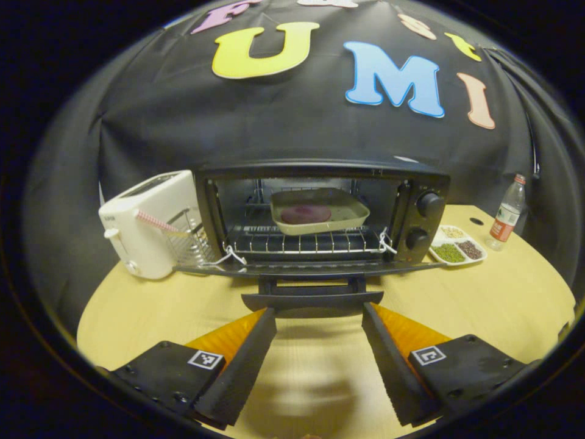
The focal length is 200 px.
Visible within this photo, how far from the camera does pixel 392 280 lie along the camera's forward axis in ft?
0.934

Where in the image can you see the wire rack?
(306, 242)

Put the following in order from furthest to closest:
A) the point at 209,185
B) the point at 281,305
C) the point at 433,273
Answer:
the point at 433,273 > the point at 209,185 > the point at 281,305

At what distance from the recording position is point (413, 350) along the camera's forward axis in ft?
0.201

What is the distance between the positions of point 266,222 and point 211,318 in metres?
0.231

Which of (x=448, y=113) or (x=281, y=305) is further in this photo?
(x=448, y=113)

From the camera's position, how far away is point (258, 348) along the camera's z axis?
0.093 meters

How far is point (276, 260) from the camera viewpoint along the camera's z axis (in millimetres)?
311

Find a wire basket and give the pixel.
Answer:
[191, 241]

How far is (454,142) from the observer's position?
458 mm

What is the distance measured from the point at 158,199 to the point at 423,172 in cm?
41.7

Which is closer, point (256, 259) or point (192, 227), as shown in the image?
point (256, 259)

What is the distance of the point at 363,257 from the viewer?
0.293m

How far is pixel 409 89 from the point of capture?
0.402 m

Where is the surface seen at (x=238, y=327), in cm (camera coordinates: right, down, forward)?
(-3.8, 8.0, 10.7)

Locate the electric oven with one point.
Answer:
(319,213)

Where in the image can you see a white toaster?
(151, 223)

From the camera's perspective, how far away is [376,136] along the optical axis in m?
0.491

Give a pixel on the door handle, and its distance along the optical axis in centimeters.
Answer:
(312, 299), 13.5 centimeters

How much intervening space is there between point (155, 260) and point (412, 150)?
74.3cm

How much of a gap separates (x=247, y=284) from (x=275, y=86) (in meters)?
0.562

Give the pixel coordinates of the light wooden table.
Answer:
(501, 299)

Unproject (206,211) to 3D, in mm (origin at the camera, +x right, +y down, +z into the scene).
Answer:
(-127, -13, 266)
